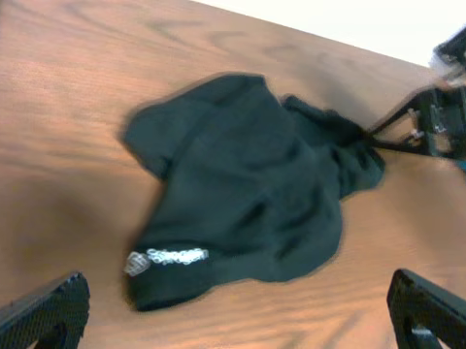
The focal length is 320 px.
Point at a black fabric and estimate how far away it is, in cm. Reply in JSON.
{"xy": [259, 161], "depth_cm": 32.3}
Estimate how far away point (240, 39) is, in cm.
54.0
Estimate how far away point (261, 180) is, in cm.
31.2
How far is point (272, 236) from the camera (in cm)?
30.7
